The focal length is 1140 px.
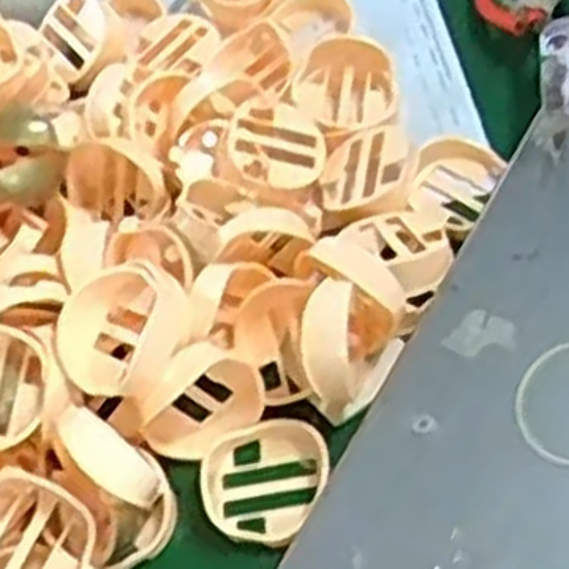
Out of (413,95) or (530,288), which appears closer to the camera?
(530,288)

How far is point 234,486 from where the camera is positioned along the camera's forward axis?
516 millimetres

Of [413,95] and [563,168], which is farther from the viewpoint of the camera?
[413,95]

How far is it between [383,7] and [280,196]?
0.160 m

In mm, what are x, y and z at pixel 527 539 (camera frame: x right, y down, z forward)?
(96, 101, 448)

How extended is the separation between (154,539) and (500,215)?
0.215 metres

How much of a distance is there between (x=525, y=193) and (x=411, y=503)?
0.162m

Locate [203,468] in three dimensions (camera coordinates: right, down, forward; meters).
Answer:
(-0.036, 0.082, 0.514)

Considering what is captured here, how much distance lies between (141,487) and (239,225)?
0.133 meters

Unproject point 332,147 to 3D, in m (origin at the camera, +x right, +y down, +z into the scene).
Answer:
(0.026, -0.073, 0.606)

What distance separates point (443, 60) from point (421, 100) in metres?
0.031

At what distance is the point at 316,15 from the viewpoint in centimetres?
66.9

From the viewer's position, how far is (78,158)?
597mm

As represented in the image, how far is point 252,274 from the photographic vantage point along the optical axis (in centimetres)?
53.7

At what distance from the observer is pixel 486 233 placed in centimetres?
52.5

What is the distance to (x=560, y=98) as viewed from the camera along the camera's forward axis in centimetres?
55.4

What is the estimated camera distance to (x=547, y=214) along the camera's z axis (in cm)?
52.9

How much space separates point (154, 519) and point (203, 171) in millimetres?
192

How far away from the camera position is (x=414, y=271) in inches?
20.68

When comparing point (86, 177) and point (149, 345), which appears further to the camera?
point (86, 177)

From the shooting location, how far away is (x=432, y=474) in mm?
471
